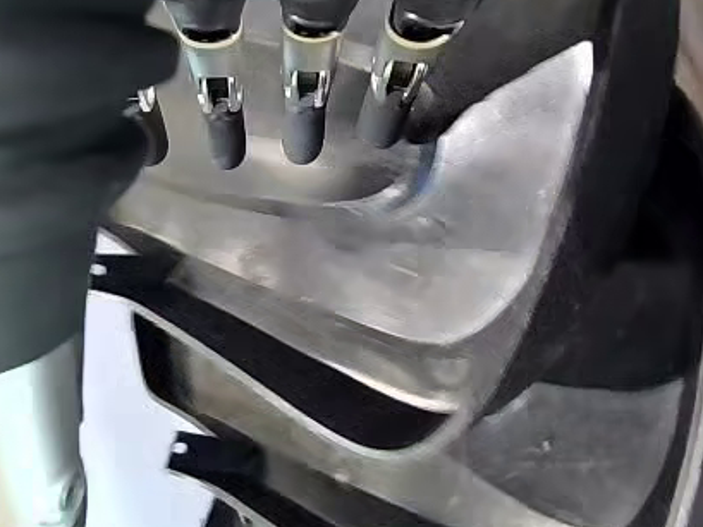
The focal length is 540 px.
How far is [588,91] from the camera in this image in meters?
0.110

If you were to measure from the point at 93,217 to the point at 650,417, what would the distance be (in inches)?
4.69

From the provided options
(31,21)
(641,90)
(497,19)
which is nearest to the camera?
(31,21)

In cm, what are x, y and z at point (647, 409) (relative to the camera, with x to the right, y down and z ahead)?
(6.2, 3.1, 12.5)

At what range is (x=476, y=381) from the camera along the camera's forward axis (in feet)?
0.459

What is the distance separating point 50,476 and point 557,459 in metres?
0.110

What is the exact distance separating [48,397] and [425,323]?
0.351ft

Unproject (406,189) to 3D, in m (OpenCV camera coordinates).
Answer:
(0.016, -0.022, 0.167)

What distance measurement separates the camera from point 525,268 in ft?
0.473

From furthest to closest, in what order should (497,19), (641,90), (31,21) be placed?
(497,19)
(641,90)
(31,21)

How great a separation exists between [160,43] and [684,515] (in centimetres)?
12.2

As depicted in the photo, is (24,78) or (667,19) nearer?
(24,78)

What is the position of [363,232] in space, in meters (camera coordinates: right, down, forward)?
(0.004, -0.010, 0.171)

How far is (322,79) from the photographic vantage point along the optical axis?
0.141m

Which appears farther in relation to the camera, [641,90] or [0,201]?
[641,90]

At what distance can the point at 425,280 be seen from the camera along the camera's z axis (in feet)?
0.524

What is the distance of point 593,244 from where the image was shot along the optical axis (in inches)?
4.36

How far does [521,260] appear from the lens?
14.7 cm

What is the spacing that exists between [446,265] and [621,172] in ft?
0.191

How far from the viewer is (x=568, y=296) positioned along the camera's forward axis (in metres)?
0.117

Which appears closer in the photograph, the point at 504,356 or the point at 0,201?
the point at 0,201

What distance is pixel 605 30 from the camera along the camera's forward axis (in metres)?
0.109
